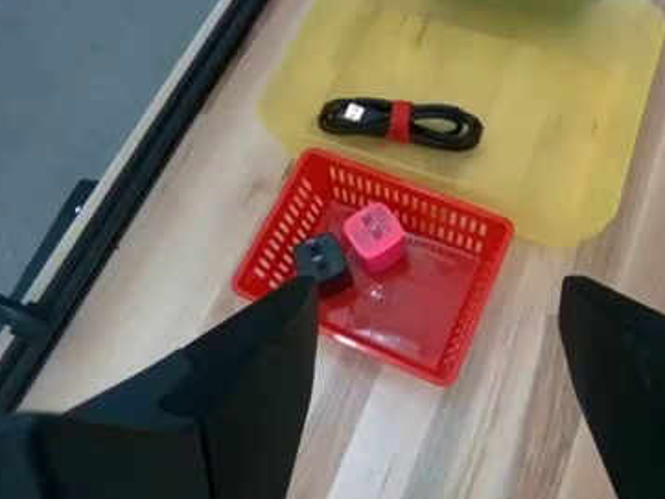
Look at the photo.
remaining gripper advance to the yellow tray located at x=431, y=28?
Approximately 17.6in.

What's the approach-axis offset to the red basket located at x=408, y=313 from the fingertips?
Approximately 10.6in.

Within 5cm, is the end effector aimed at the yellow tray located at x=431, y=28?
Yes.

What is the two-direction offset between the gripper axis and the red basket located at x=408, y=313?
0.1in right / 6.3in down.

